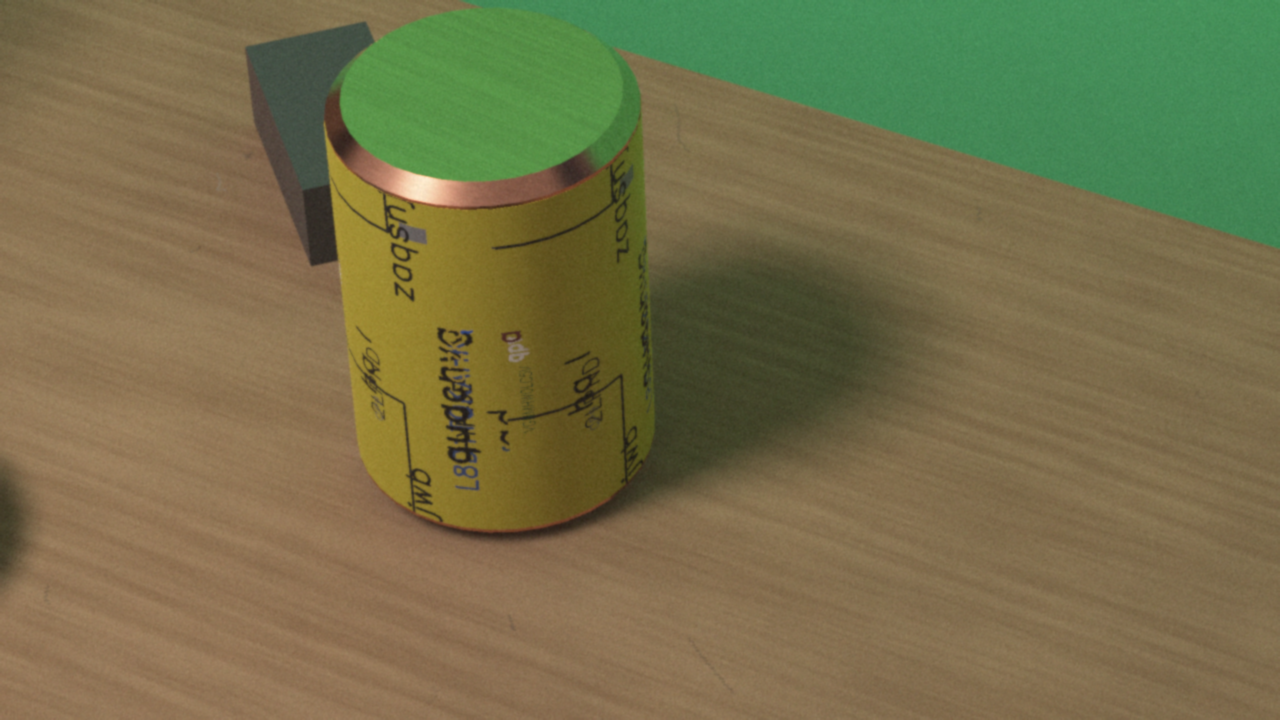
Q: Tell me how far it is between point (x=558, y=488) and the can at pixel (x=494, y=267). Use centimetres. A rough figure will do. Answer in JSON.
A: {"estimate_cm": 7}
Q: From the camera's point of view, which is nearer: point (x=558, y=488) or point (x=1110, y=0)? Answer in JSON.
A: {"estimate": "point (x=558, y=488)"}
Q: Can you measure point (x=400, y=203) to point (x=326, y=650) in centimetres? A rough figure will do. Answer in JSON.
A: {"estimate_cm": 11}
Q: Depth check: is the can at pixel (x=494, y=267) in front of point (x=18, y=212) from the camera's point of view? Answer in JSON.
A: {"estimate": true}
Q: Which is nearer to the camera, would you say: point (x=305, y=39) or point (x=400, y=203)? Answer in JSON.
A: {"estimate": "point (x=400, y=203)"}
